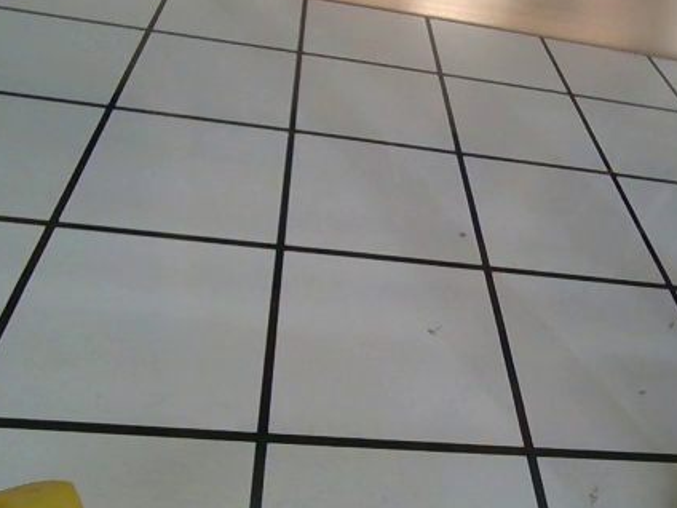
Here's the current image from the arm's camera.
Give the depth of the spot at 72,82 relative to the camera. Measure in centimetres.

37.5 centimetres

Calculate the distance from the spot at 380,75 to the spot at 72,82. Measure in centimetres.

19.1 centimetres

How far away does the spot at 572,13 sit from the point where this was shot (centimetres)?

52.4 centimetres

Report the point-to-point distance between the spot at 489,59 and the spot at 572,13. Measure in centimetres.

10.6 centimetres

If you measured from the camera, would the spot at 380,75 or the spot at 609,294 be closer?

The spot at 609,294

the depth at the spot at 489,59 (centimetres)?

48.2 centimetres

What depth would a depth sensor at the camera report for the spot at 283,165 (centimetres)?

34.4 centimetres

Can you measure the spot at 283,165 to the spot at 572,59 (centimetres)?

29.5 centimetres

